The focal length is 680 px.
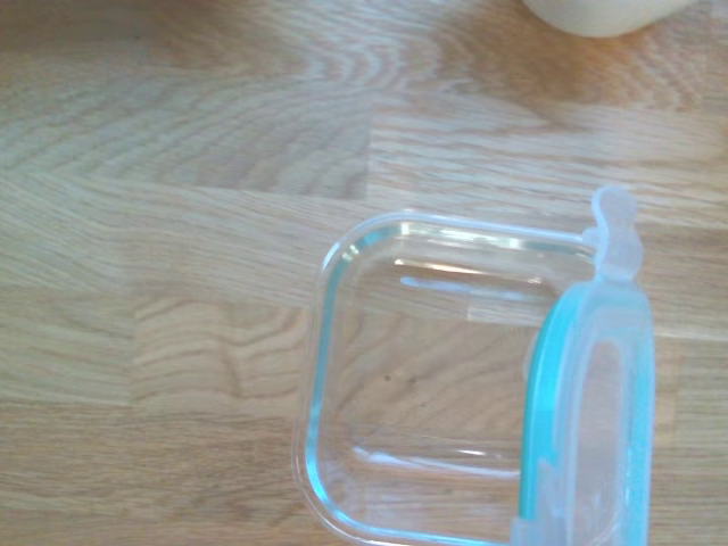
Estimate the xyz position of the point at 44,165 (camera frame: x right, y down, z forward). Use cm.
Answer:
(-14.6, -5.0, 30.6)

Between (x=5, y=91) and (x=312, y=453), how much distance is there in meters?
0.212

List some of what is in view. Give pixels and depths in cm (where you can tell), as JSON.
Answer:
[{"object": "lid", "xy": [586, 421]}, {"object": "container", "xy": [421, 375], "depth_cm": 31.5}]

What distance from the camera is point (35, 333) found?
0.309 metres

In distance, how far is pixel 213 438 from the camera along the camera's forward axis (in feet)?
1.028

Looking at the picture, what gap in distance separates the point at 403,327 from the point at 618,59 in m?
0.156

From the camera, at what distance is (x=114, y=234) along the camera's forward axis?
30.8 cm

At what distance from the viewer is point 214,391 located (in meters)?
0.313

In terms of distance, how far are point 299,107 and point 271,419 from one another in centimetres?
14.3

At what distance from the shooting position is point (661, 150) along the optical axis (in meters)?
0.314

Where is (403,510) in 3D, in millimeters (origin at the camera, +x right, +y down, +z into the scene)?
(14, 108, 317)

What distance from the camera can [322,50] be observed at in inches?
12.11

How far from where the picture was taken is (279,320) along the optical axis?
1.024 feet

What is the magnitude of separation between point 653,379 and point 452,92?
6.36 inches

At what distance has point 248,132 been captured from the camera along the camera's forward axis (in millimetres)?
308
